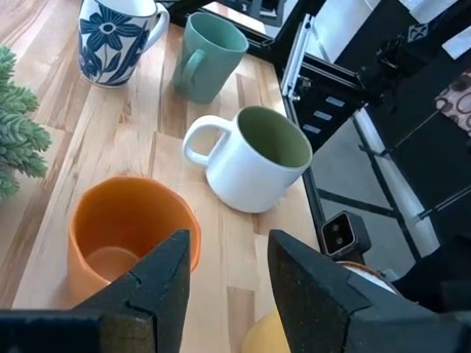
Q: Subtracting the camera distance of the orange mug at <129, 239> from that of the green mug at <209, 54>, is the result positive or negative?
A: Positive.
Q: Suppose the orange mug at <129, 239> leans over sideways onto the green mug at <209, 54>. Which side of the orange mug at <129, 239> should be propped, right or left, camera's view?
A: Right.
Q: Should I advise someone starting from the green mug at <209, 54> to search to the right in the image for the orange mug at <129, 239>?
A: No.
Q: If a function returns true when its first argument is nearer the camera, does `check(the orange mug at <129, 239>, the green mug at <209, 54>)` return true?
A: Yes.
